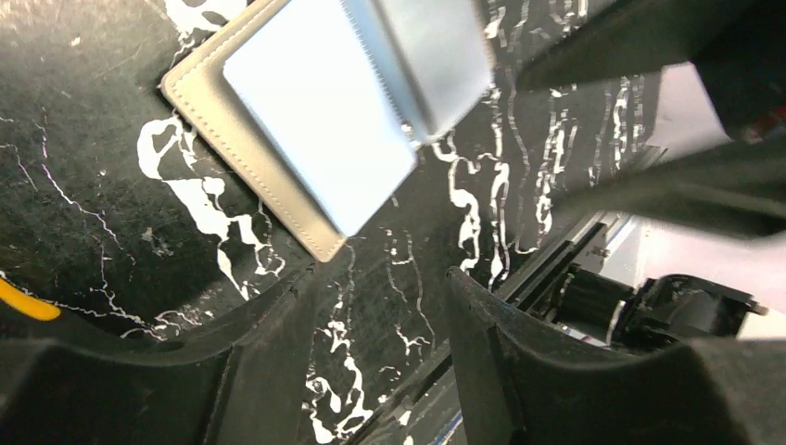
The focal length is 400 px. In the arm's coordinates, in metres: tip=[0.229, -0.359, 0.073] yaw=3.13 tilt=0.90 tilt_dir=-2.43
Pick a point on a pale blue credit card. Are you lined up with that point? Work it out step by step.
Pale blue credit card: at (298, 71)
Going straight down, the gripper lands at: (308, 240)
Error right in the picture ≈ -0.005 m
Error up in the picture ≈ 0.071 m
Picture right, in the arm's axes = (cos(yaw), sin(yaw)) = (cos(3.13), sin(3.13)) = (-1.000, 0.012)
Picture up, in the arm's axes = (-sin(yaw), cos(yaw)) = (-0.012, -1.000)
Move = error right × picture right + error up × picture up = -0.005 × (-1.000, 0.012) + 0.071 × (-0.012, -1.000) = (0.004, -0.071) m
New position = tip + move = (0.229, -0.359) + (0.004, -0.071) = (0.233, -0.430) m
Distance to move = √(0.004² + (-0.071)²) = 0.071 m
Lined up (within 0.02 m)? 0.071 ≥ 0.02, so no
